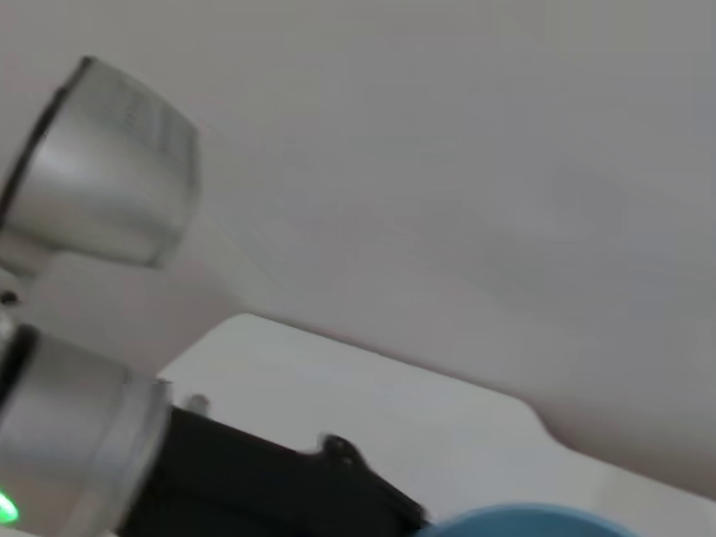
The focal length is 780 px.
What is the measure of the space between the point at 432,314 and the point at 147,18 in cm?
27.0

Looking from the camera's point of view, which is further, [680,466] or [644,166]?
[680,466]

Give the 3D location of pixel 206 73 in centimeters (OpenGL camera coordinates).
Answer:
(-9.9, 12.8, -52.5)

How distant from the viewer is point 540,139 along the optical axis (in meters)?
0.364

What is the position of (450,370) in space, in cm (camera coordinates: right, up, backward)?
(6.7, -7.3, -56.0)

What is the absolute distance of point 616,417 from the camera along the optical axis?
46.3 centimetres

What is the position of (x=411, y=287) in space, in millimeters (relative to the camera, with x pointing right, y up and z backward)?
(36, -13, -523)

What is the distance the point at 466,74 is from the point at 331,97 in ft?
0.345

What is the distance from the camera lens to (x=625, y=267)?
0.378 metres

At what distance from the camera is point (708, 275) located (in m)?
0.347

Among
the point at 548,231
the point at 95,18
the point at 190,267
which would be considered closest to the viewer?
the point at 548,231

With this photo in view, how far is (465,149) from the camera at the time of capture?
0.403 metres

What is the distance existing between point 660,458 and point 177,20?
1.311 ft

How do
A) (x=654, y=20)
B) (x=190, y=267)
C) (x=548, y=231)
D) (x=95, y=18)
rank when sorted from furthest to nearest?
(x=190, y=267)
(x=95, y=18)
(x=548, y=231)
(x=654, y=20)

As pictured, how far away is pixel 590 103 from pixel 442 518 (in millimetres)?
270

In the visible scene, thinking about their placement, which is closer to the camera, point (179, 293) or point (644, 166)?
point (644, 166)

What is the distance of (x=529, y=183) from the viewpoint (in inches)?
15.21

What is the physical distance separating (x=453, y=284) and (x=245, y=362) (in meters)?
0.296

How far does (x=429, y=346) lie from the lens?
21.97 inches

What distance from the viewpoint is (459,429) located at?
1.751 feet

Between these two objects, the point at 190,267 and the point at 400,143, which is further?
the point at 190,267

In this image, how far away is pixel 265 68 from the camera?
0.476 metres

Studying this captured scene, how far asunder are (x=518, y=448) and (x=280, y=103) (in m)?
0.264
